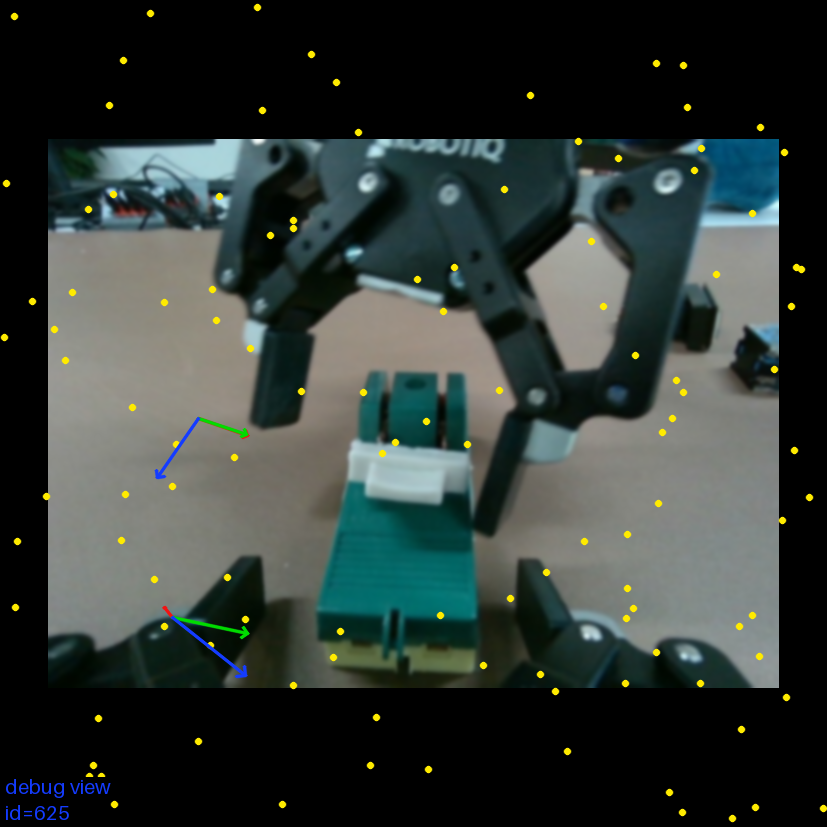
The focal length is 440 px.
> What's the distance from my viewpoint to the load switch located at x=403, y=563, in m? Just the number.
0.126
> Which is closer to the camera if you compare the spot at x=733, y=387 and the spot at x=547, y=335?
spot at x=547, y=335
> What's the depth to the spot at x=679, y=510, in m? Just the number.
0.185
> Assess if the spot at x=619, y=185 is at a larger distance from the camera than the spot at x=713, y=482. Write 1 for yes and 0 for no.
0
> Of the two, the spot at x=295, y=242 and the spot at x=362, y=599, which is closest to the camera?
spot at x=362, y=599
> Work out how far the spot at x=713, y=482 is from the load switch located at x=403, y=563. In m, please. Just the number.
0.156
